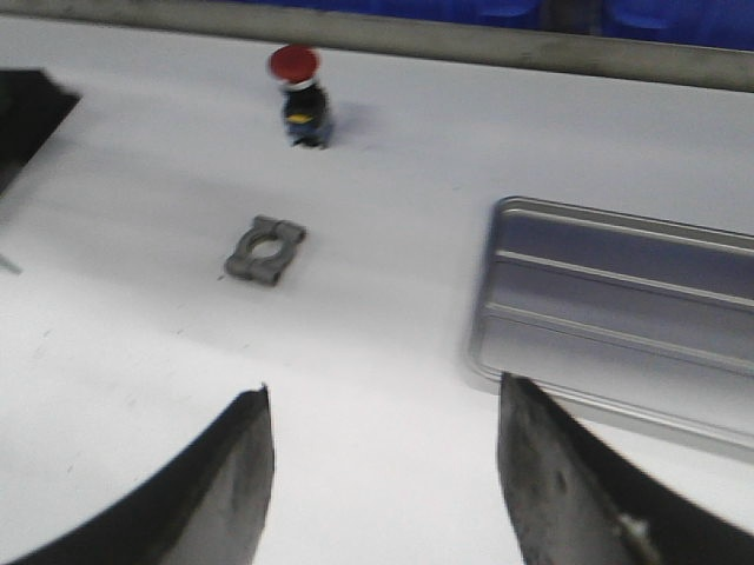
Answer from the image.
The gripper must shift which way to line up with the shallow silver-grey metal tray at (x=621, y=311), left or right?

Relative to my fingers, the shallow silver-grey metal tray at (x=621, y=311) is on my right.

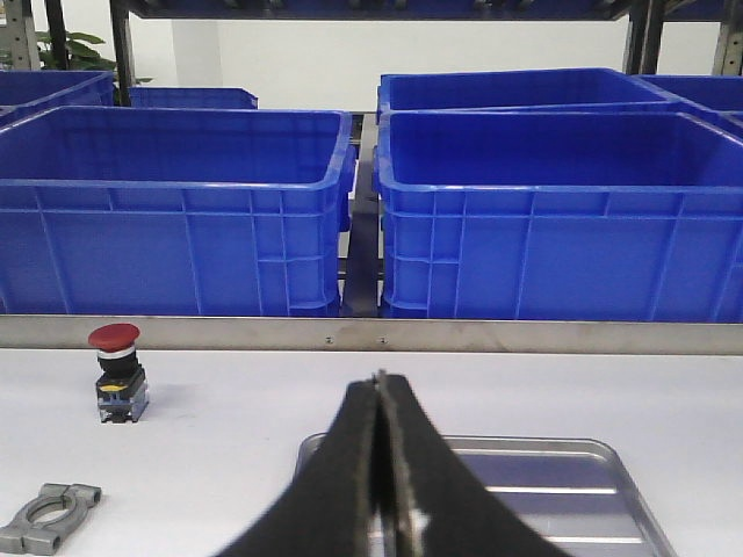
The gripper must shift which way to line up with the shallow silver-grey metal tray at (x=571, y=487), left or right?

Relative to my fingers, the shallow silver-grey metal tray at (x=571, y=487) is on my right.

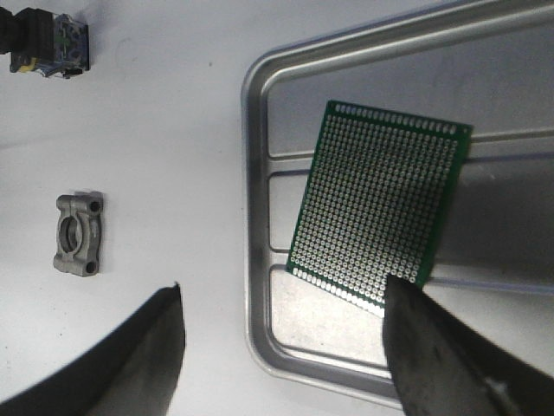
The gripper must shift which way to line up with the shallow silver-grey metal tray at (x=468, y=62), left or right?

Relative to my fingers, the shallow silver-grey metal tray at (x=468, y=62) is on my right.

